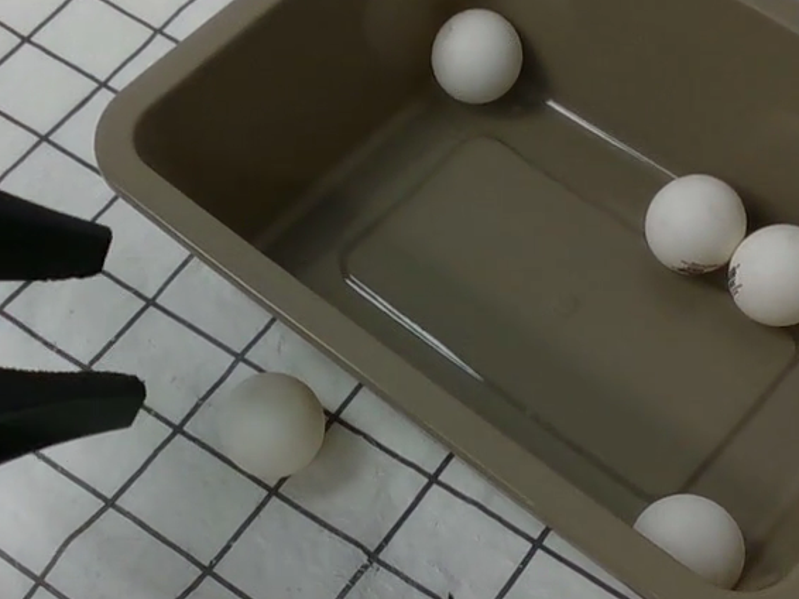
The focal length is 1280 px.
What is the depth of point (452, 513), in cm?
48.4
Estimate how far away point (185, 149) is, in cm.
49.3
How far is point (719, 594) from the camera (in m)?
0.377
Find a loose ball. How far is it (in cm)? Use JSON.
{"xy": [270, 427], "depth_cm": 47.4}
